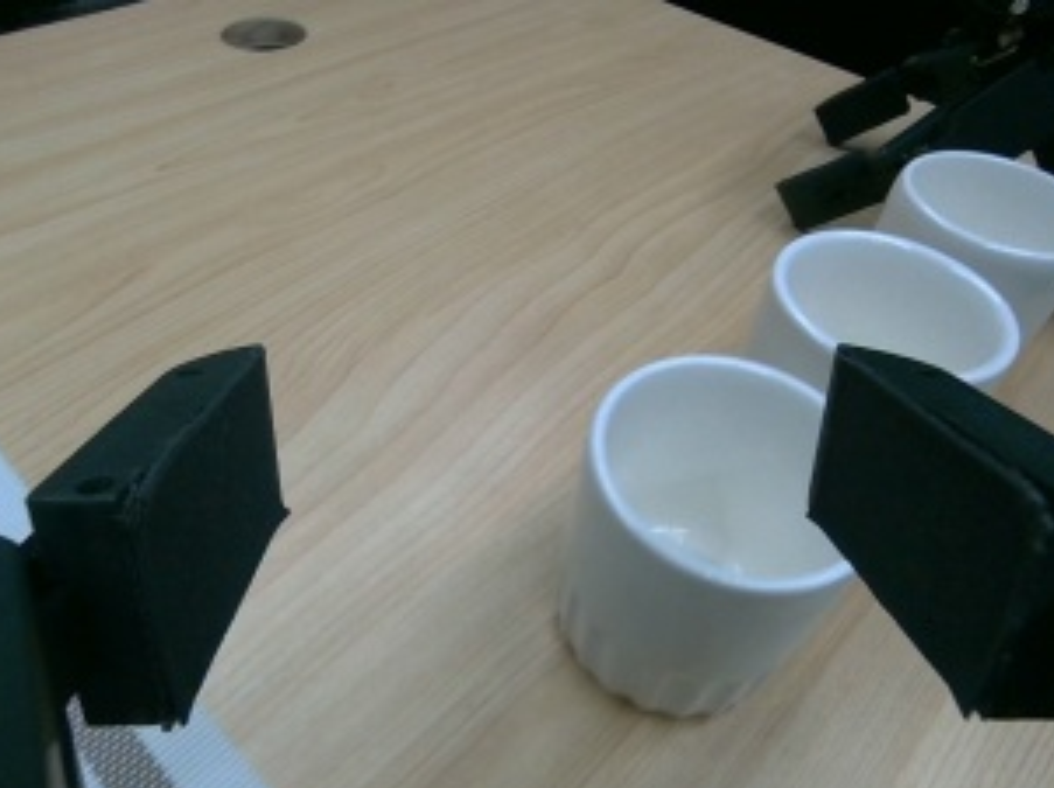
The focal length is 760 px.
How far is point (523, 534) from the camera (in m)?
0.226
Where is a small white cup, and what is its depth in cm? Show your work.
Pixel: (870, 288)
Edge pixels: (761, 309), (1010, 309)
Apparent size = 1010 - 761 = 249 px
Physical size ≈ 6.7 cm
Distance = focal length · physical size / apparent size = 760 · 6.7 / 249 = 20.4 cm
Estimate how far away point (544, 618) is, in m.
0.208
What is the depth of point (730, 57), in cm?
47.3
